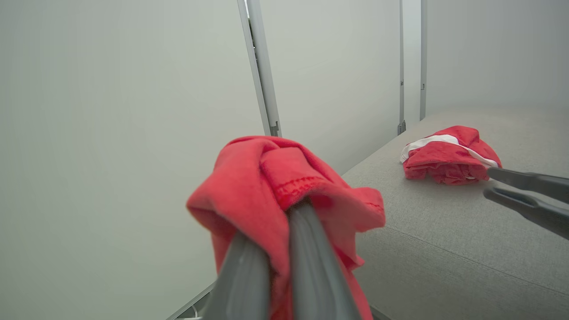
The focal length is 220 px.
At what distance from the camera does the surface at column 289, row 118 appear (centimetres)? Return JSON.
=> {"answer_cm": 82.5}
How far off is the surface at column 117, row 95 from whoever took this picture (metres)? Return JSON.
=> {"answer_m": 0.468}
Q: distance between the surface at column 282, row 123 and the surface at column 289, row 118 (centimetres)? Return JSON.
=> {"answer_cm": 3.6}
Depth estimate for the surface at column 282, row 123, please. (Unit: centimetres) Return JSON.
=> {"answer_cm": 80.8}
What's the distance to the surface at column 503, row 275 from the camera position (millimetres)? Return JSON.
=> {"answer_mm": 300}
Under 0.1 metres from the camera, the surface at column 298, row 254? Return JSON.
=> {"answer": true}
